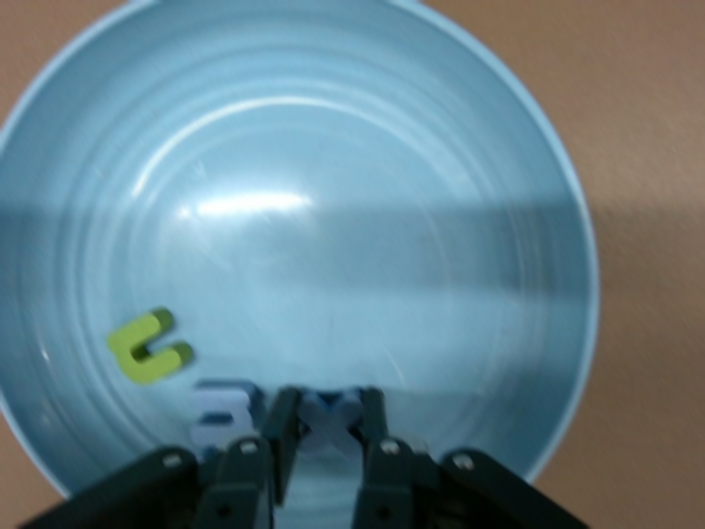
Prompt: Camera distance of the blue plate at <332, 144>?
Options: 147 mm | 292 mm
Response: 147 mm

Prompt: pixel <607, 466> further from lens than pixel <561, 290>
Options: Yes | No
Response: Yes

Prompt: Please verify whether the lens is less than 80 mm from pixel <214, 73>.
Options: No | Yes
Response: No

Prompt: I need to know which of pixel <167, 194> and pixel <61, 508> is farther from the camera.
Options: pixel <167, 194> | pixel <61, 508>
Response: pixel <167, 194>

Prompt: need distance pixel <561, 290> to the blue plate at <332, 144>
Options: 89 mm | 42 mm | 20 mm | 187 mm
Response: 89 mm

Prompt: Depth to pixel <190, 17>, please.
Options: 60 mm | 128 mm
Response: 128 mm

